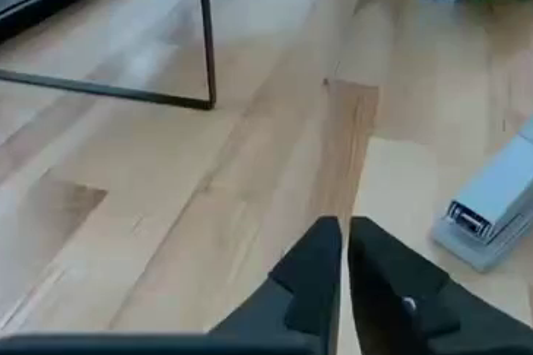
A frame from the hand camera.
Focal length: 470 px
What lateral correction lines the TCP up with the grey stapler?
My estimate is 10.9 centimetres to the right.
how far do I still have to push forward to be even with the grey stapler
Still 13.3 centimetres.
